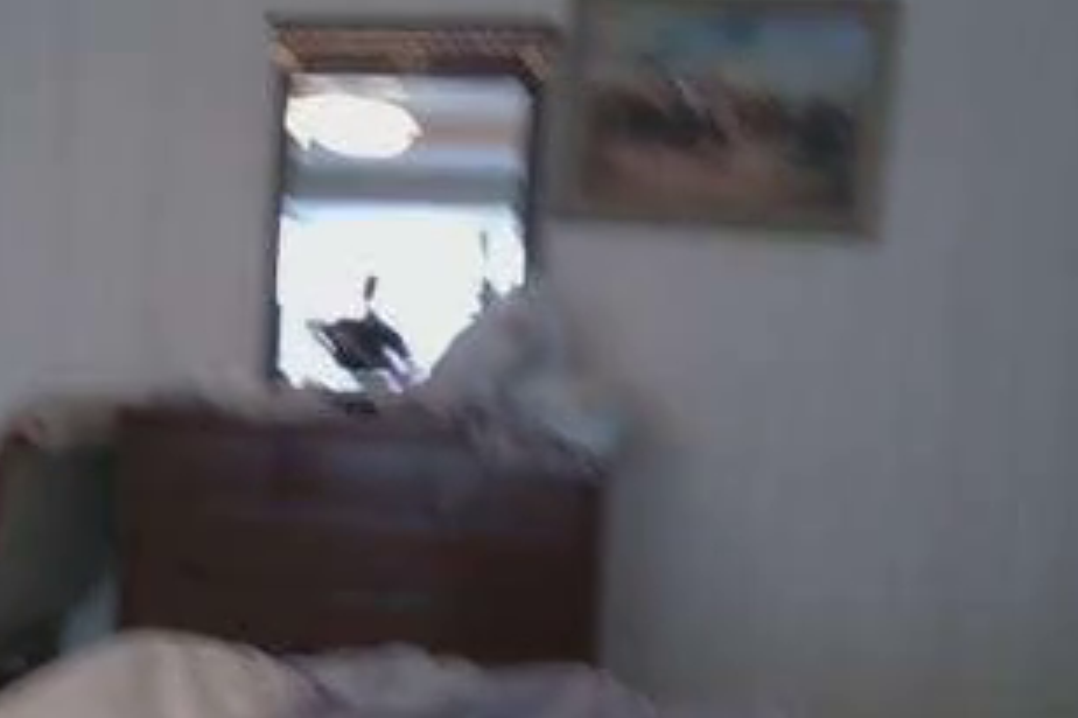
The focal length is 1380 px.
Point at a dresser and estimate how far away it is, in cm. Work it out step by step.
Location: (327, 530)
Edges: (121, 518), (599, 549)
Size in the image = √((599 − 121)² + (549 − 518)²) = 479 px
Real size ≈ 112.3 cm
Depth = focal length × real size / size in the image = 1380 × 112.3 / 479 = 323.5 cm
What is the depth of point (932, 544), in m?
3.412
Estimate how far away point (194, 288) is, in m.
3.719
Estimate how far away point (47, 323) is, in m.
3.802
